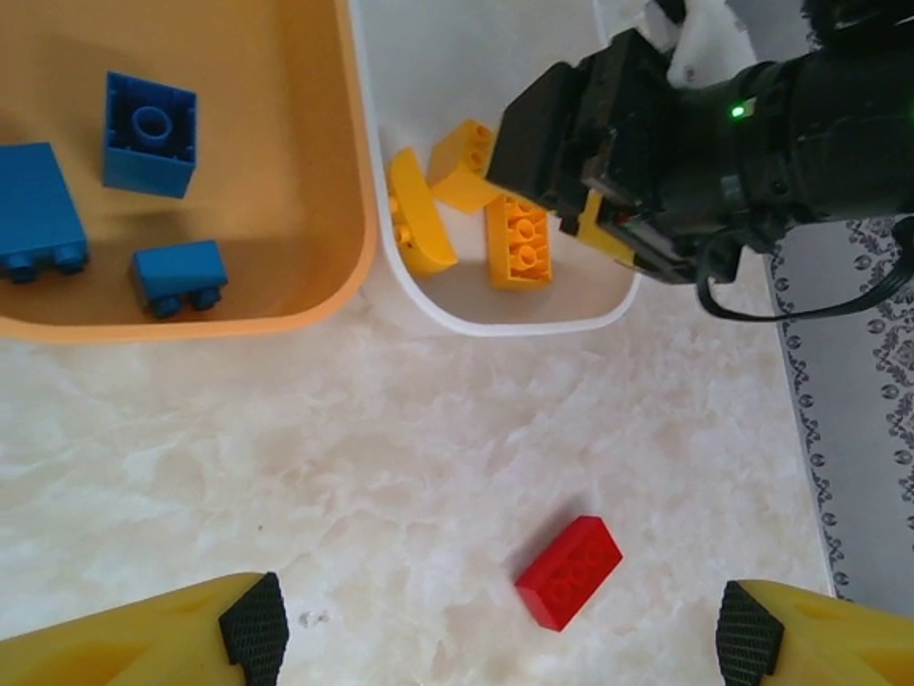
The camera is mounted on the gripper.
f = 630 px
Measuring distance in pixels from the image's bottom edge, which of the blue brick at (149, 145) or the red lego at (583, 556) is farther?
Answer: the blue brick
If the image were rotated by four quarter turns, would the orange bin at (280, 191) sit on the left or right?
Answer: left
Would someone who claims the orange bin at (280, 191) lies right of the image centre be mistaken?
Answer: yes
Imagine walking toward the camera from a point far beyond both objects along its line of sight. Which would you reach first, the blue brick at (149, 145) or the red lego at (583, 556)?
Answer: the red lego
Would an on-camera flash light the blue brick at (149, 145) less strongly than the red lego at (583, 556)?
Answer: no
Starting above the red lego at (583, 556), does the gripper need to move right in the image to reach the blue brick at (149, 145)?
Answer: no
